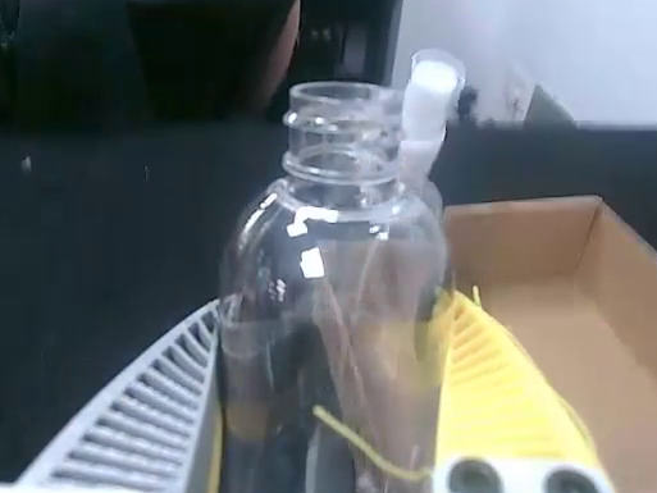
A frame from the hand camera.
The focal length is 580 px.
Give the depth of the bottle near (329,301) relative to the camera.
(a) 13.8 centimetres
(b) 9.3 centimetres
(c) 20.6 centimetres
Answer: (b)
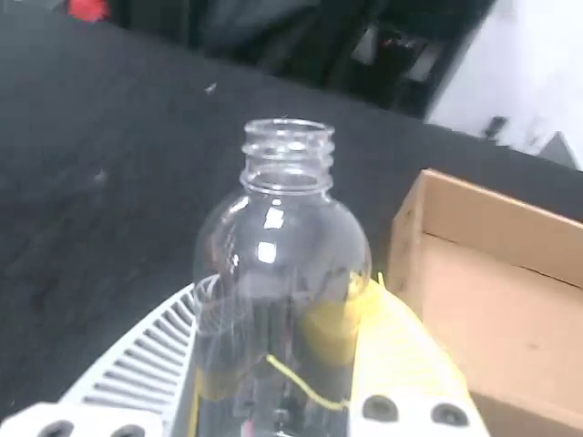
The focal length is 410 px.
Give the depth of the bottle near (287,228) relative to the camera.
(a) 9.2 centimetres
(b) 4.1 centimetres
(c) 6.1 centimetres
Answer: (a)
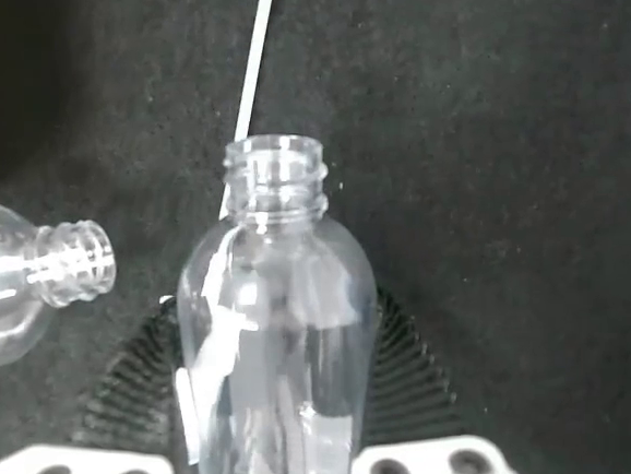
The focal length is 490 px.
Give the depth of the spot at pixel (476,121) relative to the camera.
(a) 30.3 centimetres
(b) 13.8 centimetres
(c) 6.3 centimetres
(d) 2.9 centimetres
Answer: (b)
